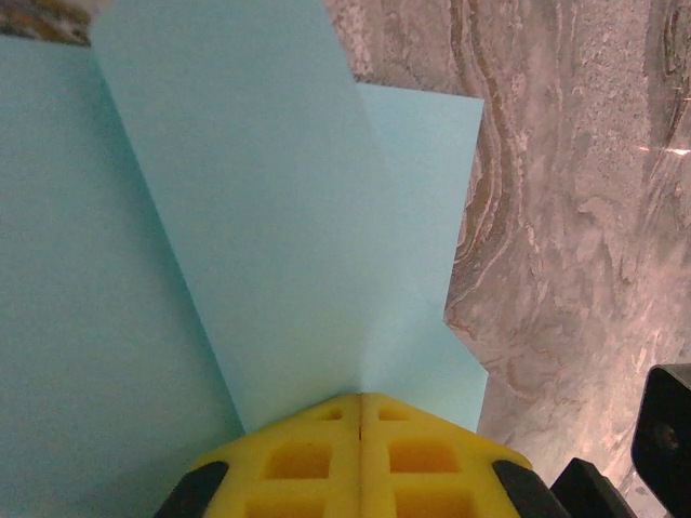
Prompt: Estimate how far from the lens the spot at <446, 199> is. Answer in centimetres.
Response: ~9.6 centimetres

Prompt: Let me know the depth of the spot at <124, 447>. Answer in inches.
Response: ~2.5 inches

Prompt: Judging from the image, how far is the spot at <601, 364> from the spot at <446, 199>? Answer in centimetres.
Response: ~22.0 centimetres

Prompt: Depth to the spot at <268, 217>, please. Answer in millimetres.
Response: ~65 millimetres

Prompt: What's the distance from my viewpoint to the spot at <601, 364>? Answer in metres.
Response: ~0.253 metres

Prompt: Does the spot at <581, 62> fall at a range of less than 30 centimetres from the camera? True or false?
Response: True

